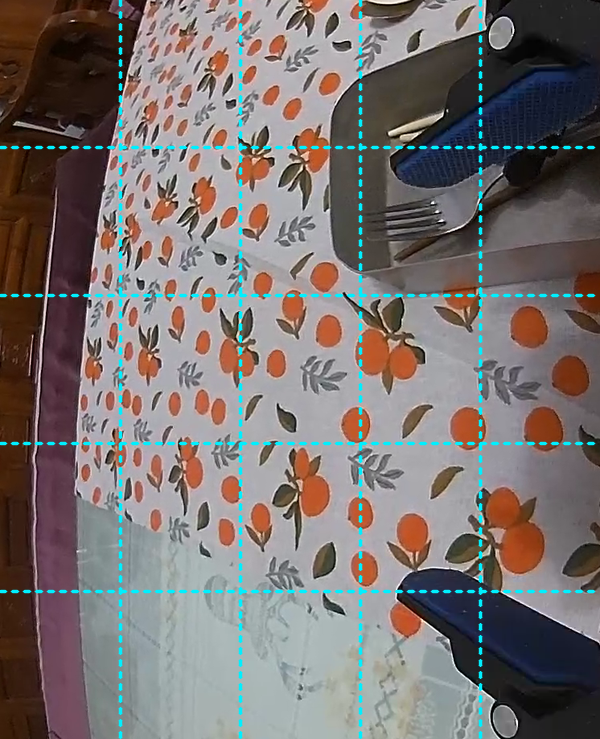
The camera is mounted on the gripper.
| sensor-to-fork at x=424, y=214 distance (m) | 0.270 |
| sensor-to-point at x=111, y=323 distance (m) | 0.552 |
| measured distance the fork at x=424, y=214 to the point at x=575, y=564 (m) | 0.205 |
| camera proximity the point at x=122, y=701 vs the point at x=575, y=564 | point at x=575, y=564 |
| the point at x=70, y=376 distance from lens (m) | 0.909 |
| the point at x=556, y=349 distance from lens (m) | 0.220 |
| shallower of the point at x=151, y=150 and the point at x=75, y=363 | point at x=151, y=150 |
